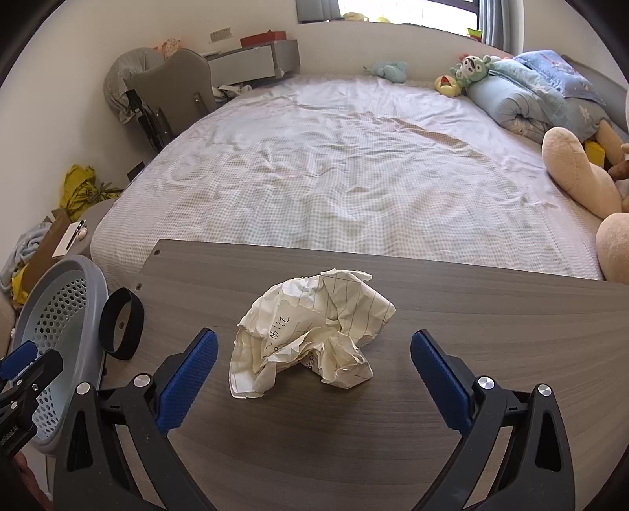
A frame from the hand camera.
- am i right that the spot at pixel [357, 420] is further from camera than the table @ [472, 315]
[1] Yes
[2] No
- [2]
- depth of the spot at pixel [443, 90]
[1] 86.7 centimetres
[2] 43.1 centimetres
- [1]
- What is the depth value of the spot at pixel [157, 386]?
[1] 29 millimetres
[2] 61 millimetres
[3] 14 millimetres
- [2]
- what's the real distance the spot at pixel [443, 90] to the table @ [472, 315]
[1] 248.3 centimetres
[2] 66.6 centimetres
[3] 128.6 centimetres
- [3]
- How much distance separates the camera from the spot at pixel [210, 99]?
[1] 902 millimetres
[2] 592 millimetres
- [1]
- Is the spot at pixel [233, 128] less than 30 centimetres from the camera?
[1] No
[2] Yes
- [1]
